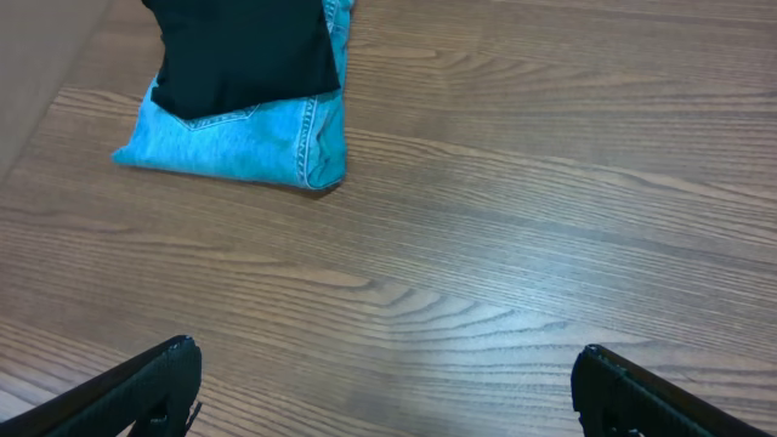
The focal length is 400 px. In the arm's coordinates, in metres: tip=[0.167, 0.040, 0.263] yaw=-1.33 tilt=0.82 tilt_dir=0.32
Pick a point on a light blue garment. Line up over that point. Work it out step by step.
Light blue garment: pixel (273, 143)
Going straight down, the gripper lands at: (410, 366)
Gap right in the image: about -0.138 m
Gap up in the image: about 0.210 m
Image right, in the arm's axes = (cos(yaw), sin(yaw)) = (cos(-1.33), sin(-1.33)) = (0.238, -0.971)
Image up, in the arm's axes = (-sin(yaw), cos(yaw)) = (0.971, 0.238)
Move = gap right * image right + gap up * image up = -0.138 * (0.238, -0.971) + 0.210 * (0.971, 0.238) = (0.171, 0.184) m
Target = tip + move = (0.167, 0.040) + (0.171, 0.184) = (0.338, 0.224) m
Distance to move = sqrt(0.171^2 + 0.184^2) = 0.251 m
Lined up already (within 0.02 m)? 0.251 >= 0.02, so no
